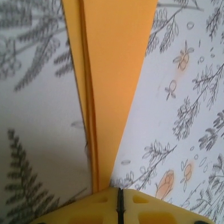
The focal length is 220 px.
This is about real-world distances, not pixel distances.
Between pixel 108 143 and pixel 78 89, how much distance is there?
25 mm

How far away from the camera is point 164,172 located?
12.1 centimetres

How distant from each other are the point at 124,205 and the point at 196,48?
89mm

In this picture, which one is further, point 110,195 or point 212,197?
point 212,197

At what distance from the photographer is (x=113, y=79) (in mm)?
79

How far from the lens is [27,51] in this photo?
57 mm

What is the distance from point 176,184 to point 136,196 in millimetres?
64

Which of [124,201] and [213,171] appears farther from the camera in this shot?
[213,171]

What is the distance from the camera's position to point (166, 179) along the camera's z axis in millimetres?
124

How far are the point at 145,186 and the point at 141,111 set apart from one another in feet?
0.135

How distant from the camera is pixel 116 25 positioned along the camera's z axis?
7.5cm

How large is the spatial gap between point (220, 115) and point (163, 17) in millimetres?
101

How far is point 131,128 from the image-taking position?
0.092 metres

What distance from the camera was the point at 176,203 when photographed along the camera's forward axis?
5.53 inches

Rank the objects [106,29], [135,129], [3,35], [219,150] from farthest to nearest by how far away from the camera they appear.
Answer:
[219,150] > [135,129] > [106,29] > [3,35]

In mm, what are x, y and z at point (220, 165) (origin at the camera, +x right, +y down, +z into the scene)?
(97, 48, 191)

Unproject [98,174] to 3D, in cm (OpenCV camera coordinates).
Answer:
(-0.5, 2.4, 8.4)

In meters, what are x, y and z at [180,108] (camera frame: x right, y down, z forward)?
(0.037, -0.002, 0.118)

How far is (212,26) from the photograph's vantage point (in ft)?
0.407

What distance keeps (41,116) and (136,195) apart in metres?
0.045

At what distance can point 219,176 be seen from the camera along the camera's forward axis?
193 mm

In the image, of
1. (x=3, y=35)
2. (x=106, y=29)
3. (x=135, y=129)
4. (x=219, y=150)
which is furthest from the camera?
(x=219, y=150)

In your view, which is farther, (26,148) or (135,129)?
(135,129)
